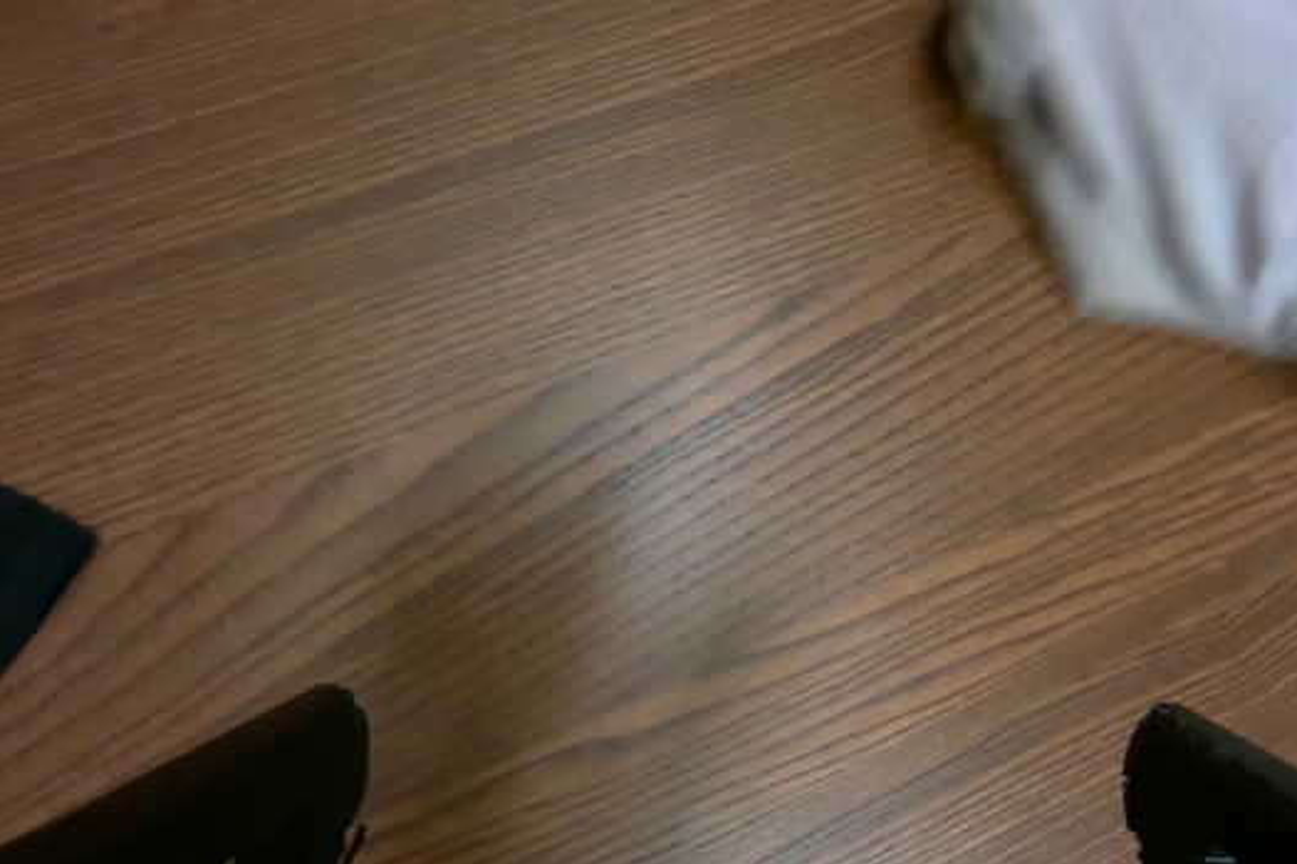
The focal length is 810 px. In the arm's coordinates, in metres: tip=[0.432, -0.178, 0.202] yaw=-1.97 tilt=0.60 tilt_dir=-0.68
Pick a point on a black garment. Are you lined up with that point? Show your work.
Black garment: pixel (25, 548)
Where the gripper would land if lowered vertically: (643, 605)
Gap right in the picture ~ -0.201 m
Gap up in the picture ~ 0.017 m
Picture right, in the arm's axes = (cos(yaw), sin(yaw)) = (cos(-1.97), sin(-1.97)) = (-0.389, -0.921)
Picture up, in the arm's axes = (-sin(yaw), cos(yaw)) = (0.921, -0.389)
Move = gap right * picture right + gap up * picture up = -0.201 * (-0.389, -0.921) + 0.017 * (0.921, -0.389) = (0.094, 0.179) m
Goal = tip + move = (0.432, -0.178) + (0.094, 0.179) = (0.526, 0.001) m
Length of the move = sqrt(0.094**2 + 0.179**2) = 0.202 m
Lined up (within 0.02 m)? 0.202 >= 0.02, so no
